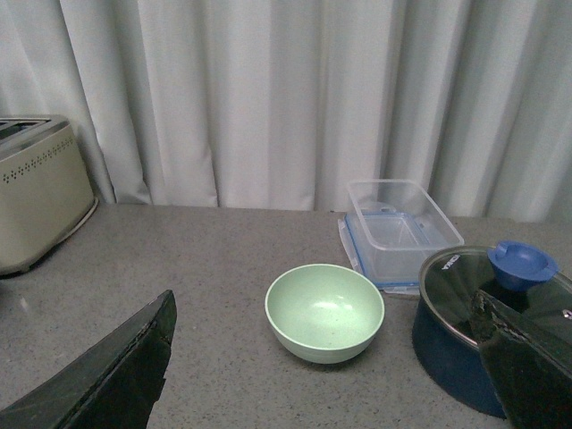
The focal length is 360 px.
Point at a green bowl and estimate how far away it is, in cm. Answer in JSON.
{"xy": [324, 308], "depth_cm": 45.9}
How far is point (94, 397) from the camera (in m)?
0.068
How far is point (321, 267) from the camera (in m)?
0.460
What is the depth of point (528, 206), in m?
0.662
